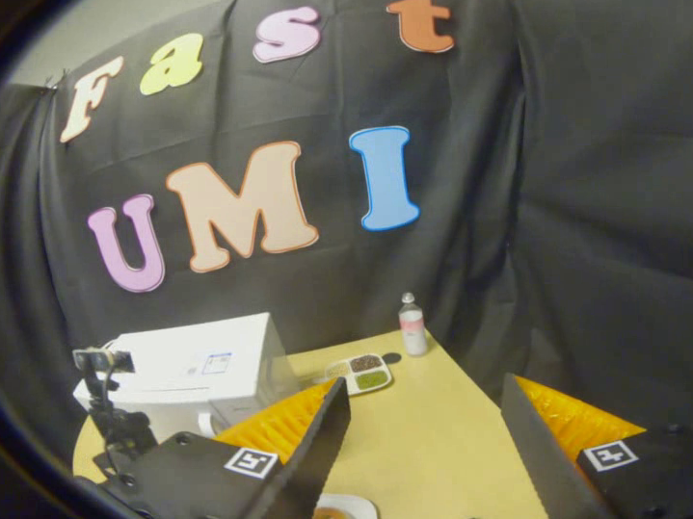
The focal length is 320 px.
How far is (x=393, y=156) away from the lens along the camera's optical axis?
771mm

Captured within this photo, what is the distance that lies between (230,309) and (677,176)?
1129mm

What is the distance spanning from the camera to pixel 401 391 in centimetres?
64.0

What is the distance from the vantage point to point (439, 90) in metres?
0.737

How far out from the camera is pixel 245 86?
0.682m

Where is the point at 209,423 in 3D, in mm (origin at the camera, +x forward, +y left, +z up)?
(366, 224, -270)

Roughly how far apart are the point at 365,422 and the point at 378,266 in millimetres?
481

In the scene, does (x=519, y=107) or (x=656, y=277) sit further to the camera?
(x=519, y=107)

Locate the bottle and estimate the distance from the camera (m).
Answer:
[413, 324], 0.735 m

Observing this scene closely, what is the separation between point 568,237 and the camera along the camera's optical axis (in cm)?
64.4

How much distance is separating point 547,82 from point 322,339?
3.558ft

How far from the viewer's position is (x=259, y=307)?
84.2 cm

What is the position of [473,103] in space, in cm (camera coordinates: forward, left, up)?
(73.3, -34.2, 52.1)

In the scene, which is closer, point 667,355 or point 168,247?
point 667,355

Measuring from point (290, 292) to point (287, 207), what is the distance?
0.258m

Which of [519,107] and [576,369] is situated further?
[519,107]

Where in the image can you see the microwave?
[190, 366]

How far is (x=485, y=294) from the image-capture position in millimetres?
949

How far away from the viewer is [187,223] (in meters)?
0.760
